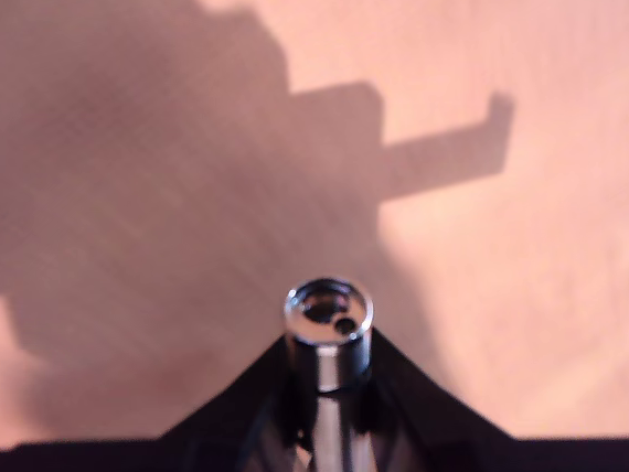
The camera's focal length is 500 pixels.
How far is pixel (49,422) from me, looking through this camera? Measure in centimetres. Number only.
14.5

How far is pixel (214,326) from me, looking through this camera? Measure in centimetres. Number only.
14.6

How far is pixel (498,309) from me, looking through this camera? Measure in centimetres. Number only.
16.9

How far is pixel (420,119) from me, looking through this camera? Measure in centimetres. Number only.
13.7

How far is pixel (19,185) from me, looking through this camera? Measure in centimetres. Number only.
11.9

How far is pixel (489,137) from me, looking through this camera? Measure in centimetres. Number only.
14.4

